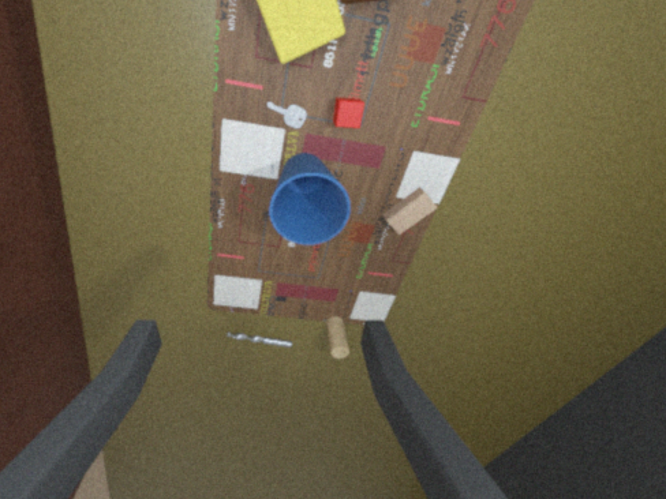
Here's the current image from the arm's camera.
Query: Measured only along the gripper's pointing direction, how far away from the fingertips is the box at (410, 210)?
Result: 292 mm
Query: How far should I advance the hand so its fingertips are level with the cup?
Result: 283 mm
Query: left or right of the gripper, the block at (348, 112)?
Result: right
